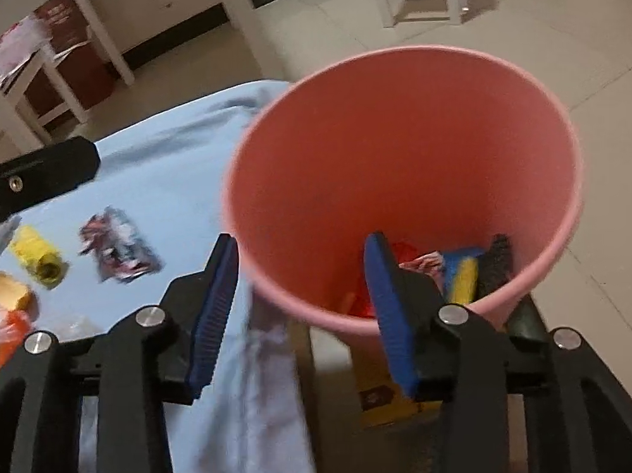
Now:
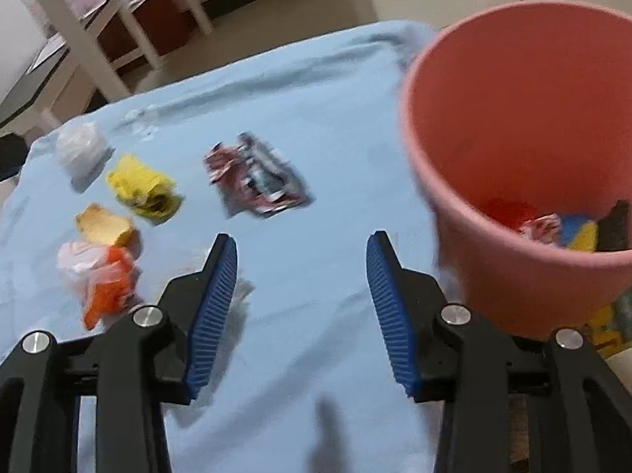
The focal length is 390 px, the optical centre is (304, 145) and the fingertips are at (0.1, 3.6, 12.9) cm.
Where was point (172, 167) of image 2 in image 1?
[60, 237]
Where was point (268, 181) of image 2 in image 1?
[126, 251]
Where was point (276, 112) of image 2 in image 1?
[141, 183]
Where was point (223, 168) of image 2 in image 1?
[90, 240]
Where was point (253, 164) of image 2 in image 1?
[113, 236]
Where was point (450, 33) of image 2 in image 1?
[288, 95]
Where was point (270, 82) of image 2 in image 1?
[138, 153]
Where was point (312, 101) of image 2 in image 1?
[171, 170]
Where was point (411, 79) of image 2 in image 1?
[237, 149]
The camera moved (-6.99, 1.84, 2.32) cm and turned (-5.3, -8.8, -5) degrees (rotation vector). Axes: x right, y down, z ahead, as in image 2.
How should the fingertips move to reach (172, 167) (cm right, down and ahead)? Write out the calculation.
In image 1: (60, 237)
Lens distortion: too large to triangulate
Depth by eye ≈ 33.4 cm
Right of the camera ≈ -11.8 cm
Down from the camera ≈ 1.9 cm
Offset = (right, down, depth) - fingertips = (-11.8, 1.9, 33.4) - (0.1, 3.6, 12.9) = (-11.9, -1.7, 20.5) cm
If I closed now, would that point be between the fingertips? no
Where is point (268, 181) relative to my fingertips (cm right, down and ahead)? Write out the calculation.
In image 1: (126, 251)
Lens distortion: too large to triangulate
Depth by eye ≈ 25.3 cm
Right of the camera = (x - centre x) × depth / focal length = (268 - 304) × 25.3 / 390 = -2.3 cm
Down from the camera = (y - centre y) × depth / focal length = (181 - 145) × 25.3 / 390 = 2.3 cm
Offset = (right, down, depth) - fingertips = (-2.3, 2.3, 25.3) - (0.1, 3.6, 12.9) = (-2.4, -1.3, 12.4) cm
If I closed now, would that point be between the fingertips? no
